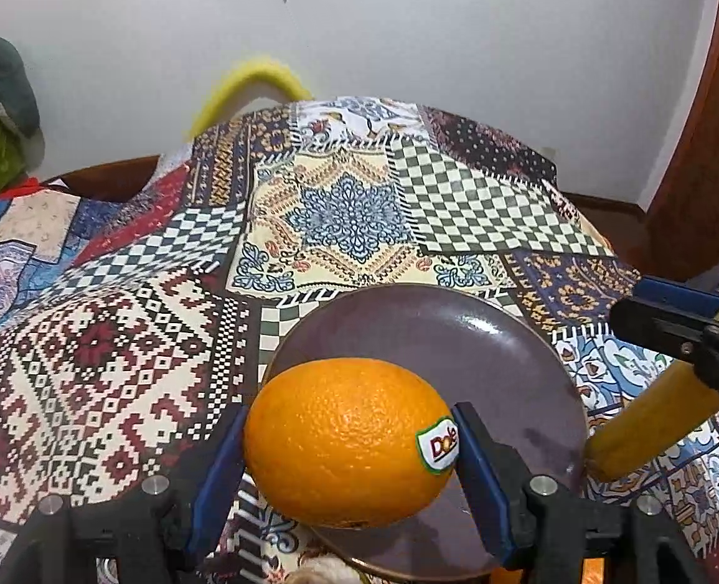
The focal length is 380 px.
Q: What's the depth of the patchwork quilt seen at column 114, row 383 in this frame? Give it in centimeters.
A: 18.9 cm from the camera.
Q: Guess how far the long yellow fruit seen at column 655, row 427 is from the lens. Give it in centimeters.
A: Looks like 13.1 cm.
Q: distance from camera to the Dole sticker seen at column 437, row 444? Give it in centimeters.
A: Approximately 8.6 cm.
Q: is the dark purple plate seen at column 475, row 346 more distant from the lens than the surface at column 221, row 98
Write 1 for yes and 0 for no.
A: 0
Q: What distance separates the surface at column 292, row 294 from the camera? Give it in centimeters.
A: Around 29.1 cm.
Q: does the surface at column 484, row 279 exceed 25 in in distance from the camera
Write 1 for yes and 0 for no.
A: 0
